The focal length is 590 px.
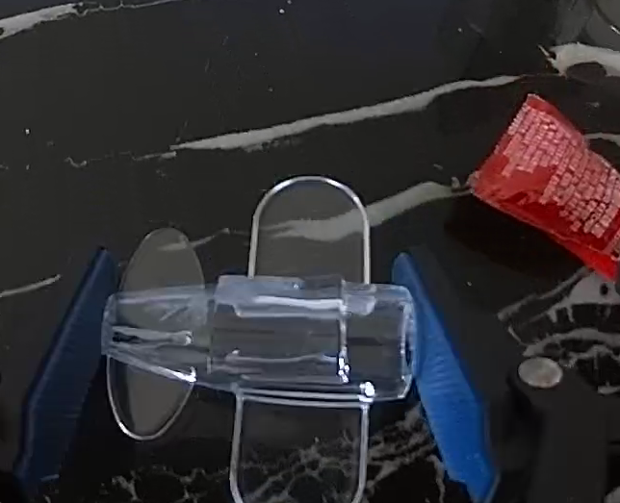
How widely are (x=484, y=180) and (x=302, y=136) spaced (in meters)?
0.048

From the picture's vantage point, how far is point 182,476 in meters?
0.115

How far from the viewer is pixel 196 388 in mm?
123

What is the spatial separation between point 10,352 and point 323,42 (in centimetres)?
12.3

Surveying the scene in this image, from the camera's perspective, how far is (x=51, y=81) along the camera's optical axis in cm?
14.6

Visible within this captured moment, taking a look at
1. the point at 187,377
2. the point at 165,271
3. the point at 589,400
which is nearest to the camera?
the point at 589,400

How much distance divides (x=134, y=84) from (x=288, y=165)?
0.048m

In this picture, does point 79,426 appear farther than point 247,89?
No

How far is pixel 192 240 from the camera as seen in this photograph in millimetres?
135

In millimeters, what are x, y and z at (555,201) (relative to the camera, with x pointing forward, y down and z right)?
(135, -9, 60)

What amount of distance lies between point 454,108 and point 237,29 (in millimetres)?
67

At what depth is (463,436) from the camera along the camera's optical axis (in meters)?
0.085

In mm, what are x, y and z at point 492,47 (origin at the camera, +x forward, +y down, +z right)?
(173, -62, 59)

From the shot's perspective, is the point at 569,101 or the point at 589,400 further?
the point at 569,101

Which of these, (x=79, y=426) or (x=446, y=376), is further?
(x=79, y=426)

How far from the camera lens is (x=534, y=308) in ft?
0.460

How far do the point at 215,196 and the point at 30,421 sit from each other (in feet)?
0.258

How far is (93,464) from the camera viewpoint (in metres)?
0.113

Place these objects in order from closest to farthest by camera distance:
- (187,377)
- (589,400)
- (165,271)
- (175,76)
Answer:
(589,400)
(187,377)
(165,271)
(175,76)

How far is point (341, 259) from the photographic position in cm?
13.8

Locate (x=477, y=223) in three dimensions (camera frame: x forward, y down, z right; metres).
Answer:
(0.147, -0.006, 0.042)

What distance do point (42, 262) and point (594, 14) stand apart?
7.78 inches

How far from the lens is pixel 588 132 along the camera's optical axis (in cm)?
16.4
